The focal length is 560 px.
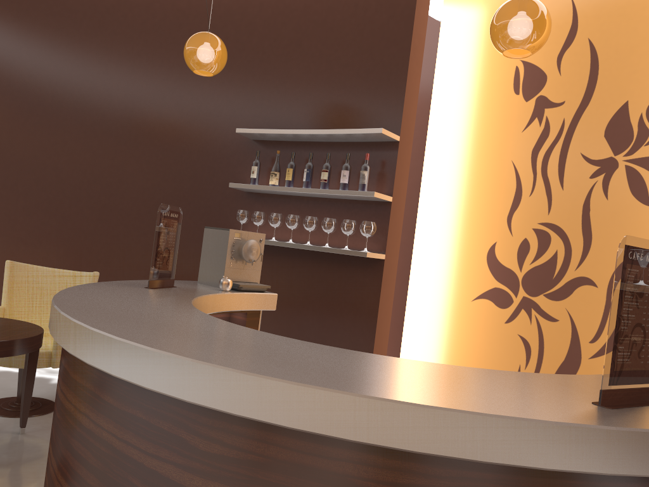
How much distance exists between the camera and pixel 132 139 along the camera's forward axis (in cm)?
513

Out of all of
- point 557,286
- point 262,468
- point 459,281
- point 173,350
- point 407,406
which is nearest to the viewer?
point 407,406

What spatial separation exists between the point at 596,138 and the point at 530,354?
1.57 metres

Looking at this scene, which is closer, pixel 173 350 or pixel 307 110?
pixel 173 350

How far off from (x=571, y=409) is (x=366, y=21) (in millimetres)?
3727

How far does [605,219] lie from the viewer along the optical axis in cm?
375

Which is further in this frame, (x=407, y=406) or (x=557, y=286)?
(x=557, y=286)

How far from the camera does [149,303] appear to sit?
85.3 inches

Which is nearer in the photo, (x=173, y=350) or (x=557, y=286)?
(x=173, y=350)

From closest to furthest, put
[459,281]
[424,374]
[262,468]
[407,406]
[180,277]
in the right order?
[407,406], [262,468], [424,374], [459,281], [180,277]

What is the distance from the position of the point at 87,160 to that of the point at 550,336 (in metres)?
4.22

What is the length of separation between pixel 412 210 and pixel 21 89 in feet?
12.8

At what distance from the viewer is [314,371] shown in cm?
132

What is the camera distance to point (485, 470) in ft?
3.88

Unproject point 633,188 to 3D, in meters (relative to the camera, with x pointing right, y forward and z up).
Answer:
(2.00, 3.64, 0.36)

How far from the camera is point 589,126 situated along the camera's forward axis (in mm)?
3890

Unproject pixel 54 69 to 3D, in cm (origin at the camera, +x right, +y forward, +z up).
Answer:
(-252, 526, 163)

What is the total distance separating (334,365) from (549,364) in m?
2.99

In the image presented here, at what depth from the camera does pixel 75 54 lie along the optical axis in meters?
5.24

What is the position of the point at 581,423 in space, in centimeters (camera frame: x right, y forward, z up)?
(52, 115, -37)

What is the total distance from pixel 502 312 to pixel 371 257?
113 centimetres

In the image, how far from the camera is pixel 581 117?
3934 millimetres

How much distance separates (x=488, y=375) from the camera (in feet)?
5.08
